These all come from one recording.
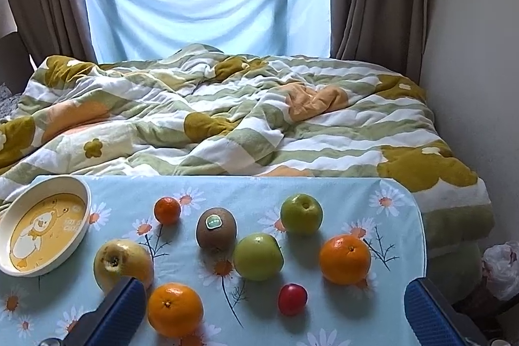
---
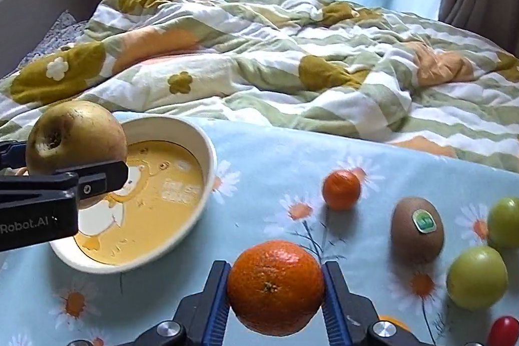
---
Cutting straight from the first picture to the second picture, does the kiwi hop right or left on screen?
right
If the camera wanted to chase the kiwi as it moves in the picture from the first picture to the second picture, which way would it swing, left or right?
right
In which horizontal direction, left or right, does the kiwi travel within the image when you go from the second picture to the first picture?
left
